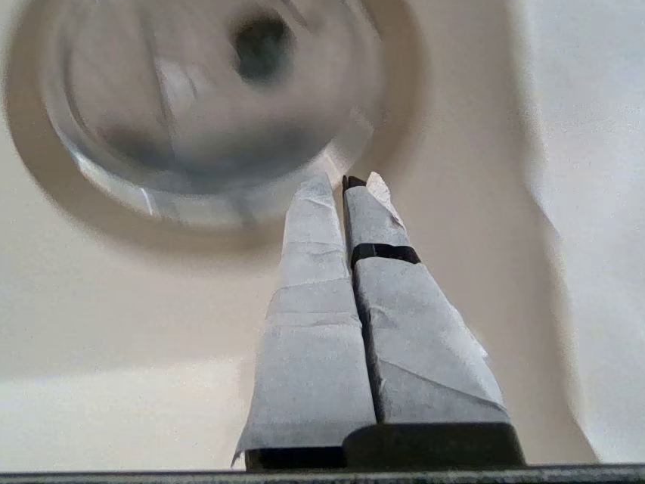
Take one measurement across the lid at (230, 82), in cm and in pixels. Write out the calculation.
True size ≈ 25.1 cm
Opposite edges: (42, 82), (382, 82)
Size in pixels = 382 - 42 = 340 px
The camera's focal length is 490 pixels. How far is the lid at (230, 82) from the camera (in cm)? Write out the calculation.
Distance = focal length × true size / size in pixels = 490 × 25.1 / 340 = 36.2 cm
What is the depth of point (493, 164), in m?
0.354
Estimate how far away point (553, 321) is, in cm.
32.5
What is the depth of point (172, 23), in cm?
37.1
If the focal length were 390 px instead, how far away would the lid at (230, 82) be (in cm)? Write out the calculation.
Distance = focal length × true size / size in pixels = 390 × 25.1 / 340 = 28.8 cm
